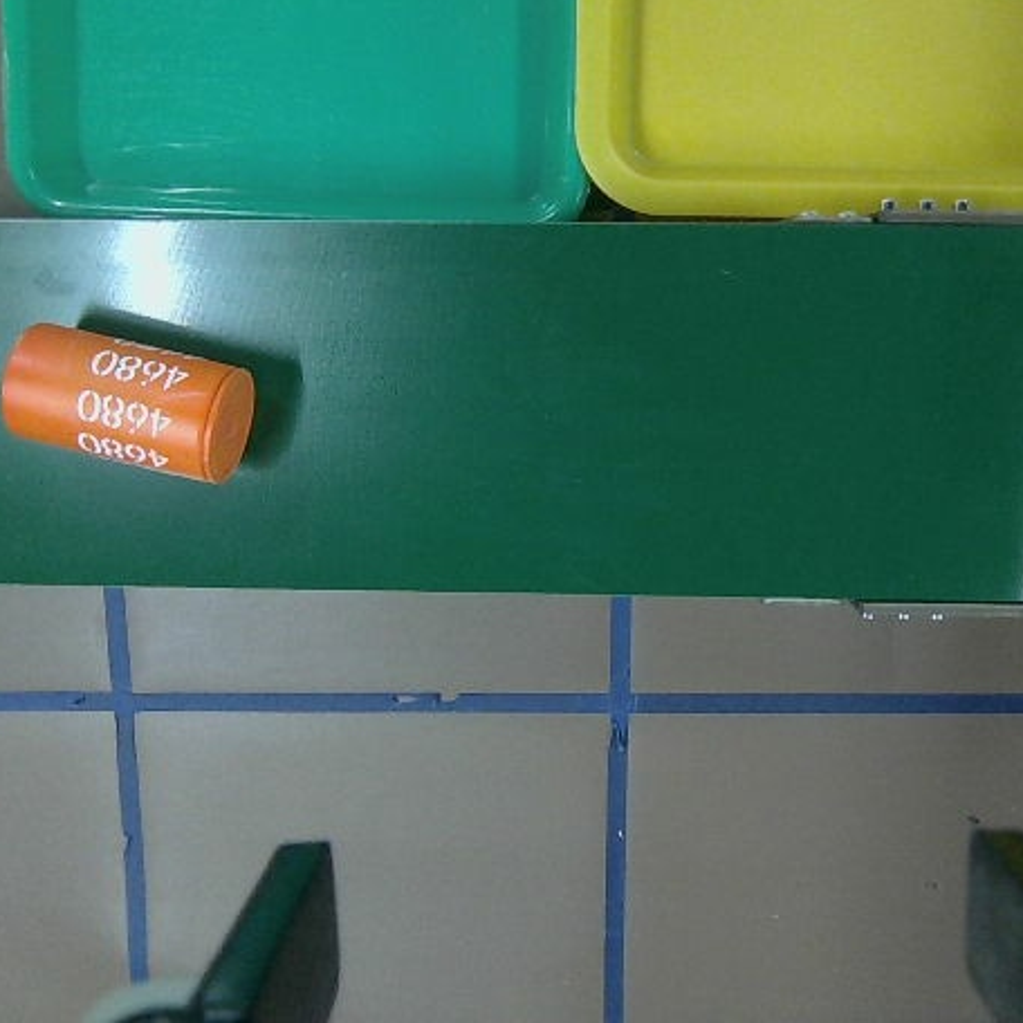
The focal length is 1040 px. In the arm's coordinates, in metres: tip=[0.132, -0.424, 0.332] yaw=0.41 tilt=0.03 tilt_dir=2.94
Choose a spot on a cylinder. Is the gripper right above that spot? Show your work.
Cylinder: pixel (102, 395)
Spot straight below the gripper: (614, 564)
Offset right in the picture ≈ -0.194 m
Offset up in the picture ≈ 0.073 m
Picture right, in the arm's axes = (cos(yaw), sin(yaw)) = (cos(0.41), sin(0.41)) = (0.917, 0.399)
Picture up, in the arm's axes = (-sin(yaw), cos(yaw)) = (-0.399, 0.917)
Move = offset right · picture right + offset up · picture up = -0.194 · (0.917, 0.399) + 0.073 · (-0.399, 0.917) = (-0.207, -0.010) m
New position = tip + move = (0.132, -0.424) + (-0.207, -0.010) = (-0.075, -0.434) m
Length of the move = √((-0.207)² + (-0.010)²) = 0.207 m
Lined up (within 0.02 m)? 0.207 ≥ 0.02, so no
